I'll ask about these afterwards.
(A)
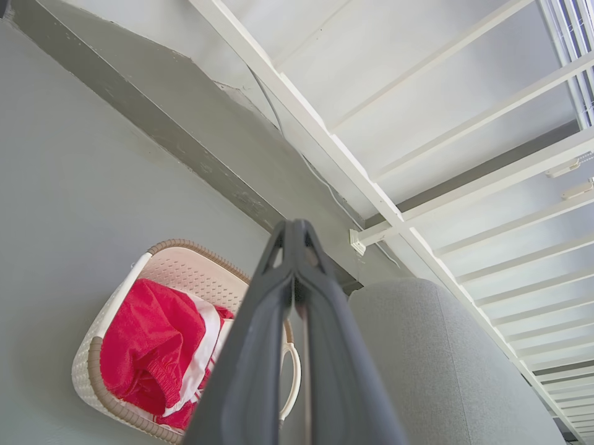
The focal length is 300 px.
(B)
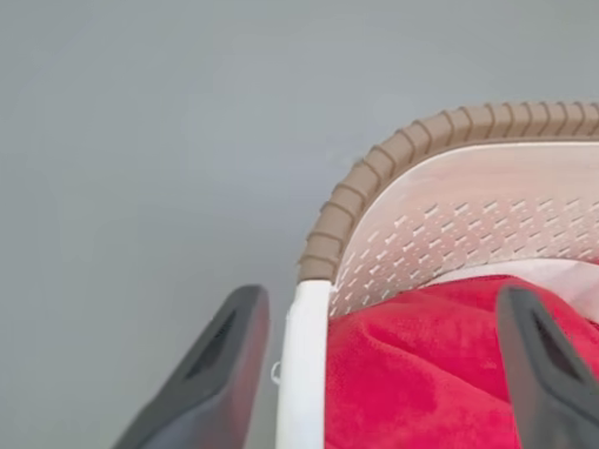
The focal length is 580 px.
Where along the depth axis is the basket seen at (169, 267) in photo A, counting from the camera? 458 millimetres
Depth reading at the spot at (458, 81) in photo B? 319 millimetres
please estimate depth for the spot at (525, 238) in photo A 1071 millimetres
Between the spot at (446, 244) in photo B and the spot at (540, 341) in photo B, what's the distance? 125 millimetres
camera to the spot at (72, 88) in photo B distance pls 301 millimetres
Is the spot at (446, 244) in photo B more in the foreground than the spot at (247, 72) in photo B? yes
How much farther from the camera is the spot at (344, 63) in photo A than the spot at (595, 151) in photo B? 680 millimetres
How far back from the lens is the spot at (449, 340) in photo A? 583 millimetres
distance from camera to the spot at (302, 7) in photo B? 325 millimetres
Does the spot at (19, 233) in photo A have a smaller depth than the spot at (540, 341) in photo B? no
